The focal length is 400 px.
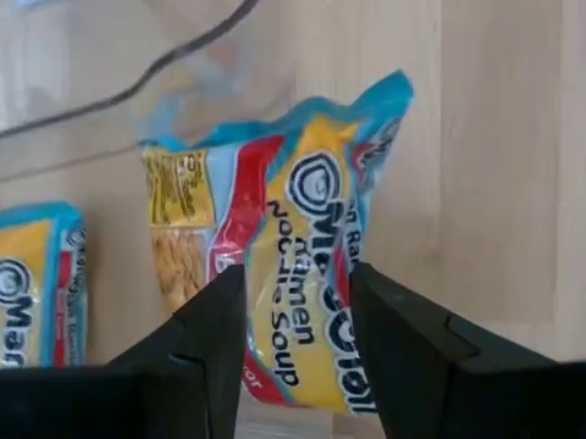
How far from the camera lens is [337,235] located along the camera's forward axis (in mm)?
130

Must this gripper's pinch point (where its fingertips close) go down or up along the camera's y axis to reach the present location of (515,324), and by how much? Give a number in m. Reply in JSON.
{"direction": "down", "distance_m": 0.028}

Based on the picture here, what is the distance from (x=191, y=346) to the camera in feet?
0.205

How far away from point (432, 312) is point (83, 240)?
168 millimetres

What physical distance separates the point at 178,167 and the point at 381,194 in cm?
9.2

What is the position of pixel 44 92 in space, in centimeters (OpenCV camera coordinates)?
(-13.7, -7.0, 20.8)

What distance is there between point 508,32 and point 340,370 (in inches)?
6.26

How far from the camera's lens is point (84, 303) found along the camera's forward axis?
0.194 metres

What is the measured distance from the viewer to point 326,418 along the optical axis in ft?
0.628

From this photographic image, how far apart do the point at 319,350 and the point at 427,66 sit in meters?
0.133

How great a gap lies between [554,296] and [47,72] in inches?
10.81

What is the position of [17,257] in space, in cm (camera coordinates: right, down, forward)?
(-12.8, 1.8, 17.4)

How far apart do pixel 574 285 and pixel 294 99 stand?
0.148 m

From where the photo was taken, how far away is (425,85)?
182 mm

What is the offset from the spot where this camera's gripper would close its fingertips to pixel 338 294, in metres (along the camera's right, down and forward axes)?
(0.012, 0.005, 0.019)

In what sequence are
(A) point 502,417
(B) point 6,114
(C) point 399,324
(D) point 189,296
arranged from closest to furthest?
(A) point 502,417 < (C) point 399,324 < (D) point 189,296 < (B) point 6,114

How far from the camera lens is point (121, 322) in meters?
0.205

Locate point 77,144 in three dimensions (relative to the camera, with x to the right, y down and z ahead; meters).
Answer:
(-0.117, -0.041, 0.206)

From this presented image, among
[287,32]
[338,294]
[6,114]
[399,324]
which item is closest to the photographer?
[399,324]

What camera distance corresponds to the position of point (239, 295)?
8.7 cm

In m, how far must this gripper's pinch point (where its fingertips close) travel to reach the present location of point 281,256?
0.029

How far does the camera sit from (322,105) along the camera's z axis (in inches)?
5.43

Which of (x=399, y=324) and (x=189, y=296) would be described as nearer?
(x=399, y=324)

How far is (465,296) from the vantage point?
0.182 meters

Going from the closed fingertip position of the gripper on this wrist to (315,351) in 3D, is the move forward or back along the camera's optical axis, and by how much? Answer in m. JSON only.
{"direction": "forward", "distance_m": 0.022}

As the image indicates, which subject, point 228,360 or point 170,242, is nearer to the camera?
point 228,360

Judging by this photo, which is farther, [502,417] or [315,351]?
[315,351]
